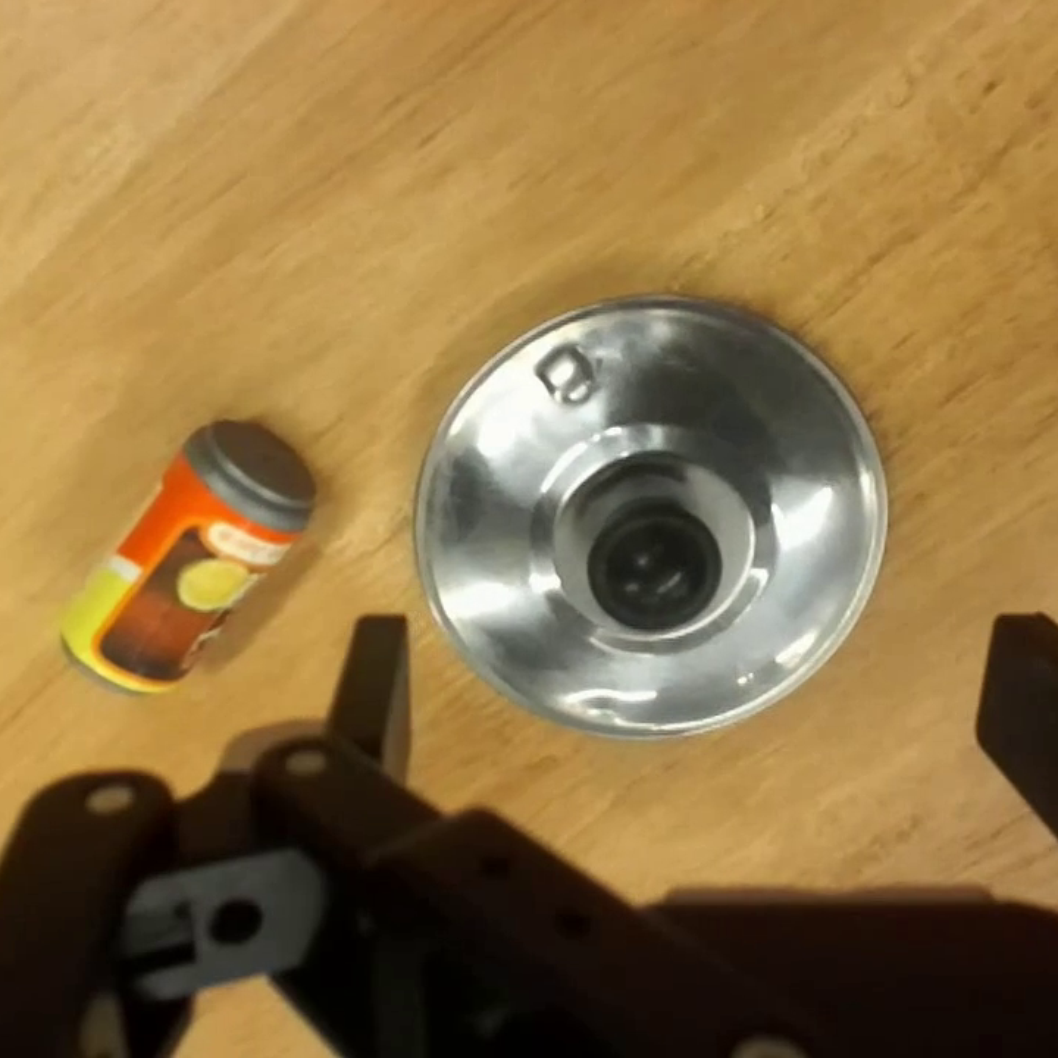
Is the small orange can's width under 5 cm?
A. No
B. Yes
B. Yes
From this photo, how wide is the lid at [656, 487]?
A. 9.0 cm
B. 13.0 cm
A. 9.0 cm
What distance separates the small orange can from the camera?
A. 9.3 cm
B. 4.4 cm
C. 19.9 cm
C. 19.9 cm
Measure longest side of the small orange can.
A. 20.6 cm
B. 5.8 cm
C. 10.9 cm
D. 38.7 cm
B. 5.8 cm
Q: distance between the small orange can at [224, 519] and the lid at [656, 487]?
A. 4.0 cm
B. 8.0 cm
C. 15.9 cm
B. 8.0 cm
